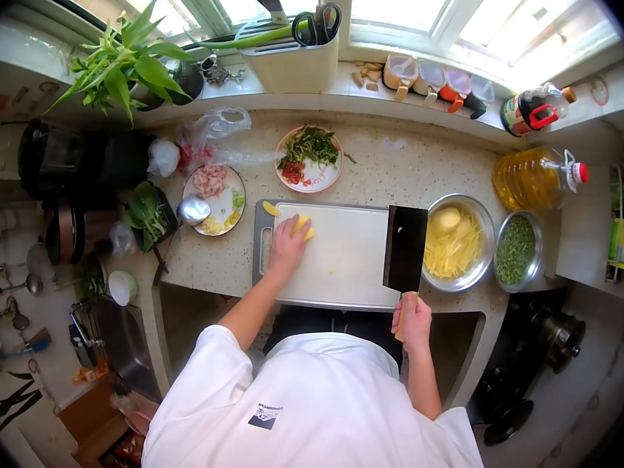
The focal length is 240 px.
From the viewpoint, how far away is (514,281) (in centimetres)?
57.4

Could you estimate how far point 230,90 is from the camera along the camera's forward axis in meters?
0.495

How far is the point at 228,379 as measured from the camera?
0.933 ft

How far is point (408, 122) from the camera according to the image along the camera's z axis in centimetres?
55.5

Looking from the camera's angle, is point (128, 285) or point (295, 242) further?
point (128, 285)

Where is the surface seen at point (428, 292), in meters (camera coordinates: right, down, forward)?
(0.350, 0.175, 0.648)

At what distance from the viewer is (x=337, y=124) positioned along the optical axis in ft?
1.999

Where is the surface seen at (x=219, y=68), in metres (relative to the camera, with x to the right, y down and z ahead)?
(-0.214, -0.391, 0.438)

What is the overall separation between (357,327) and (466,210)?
0.449m

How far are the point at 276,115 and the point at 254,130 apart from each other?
0.291ft

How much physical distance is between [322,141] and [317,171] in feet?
0.269

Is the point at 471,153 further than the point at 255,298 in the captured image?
Yes

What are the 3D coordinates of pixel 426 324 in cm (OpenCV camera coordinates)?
(23.5, 18.5, 43.0)

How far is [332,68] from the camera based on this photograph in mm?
409

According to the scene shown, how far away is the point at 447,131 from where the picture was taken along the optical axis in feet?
1.837

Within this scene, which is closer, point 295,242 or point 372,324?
point 295,242

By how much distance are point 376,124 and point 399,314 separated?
48.0 cm

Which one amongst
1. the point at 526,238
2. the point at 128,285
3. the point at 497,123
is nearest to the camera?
the point at 497,123

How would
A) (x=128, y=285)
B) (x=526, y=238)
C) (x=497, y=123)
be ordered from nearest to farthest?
(x=497, y=123)
(x=526, y=238)
(x=128, y=285)

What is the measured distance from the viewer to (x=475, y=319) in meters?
0.803

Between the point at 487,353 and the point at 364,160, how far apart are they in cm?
83.5

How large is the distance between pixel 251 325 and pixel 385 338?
37.8cm

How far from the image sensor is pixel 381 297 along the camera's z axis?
0.648m
